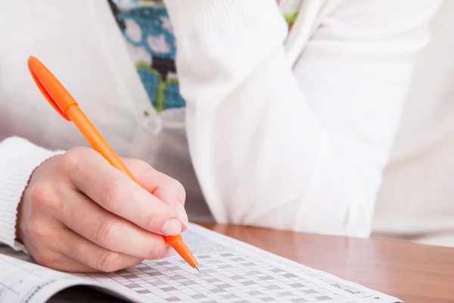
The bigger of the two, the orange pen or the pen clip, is the orange pen.
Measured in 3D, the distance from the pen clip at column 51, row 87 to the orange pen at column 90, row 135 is 1.5 in.
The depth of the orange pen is 16.1 in.
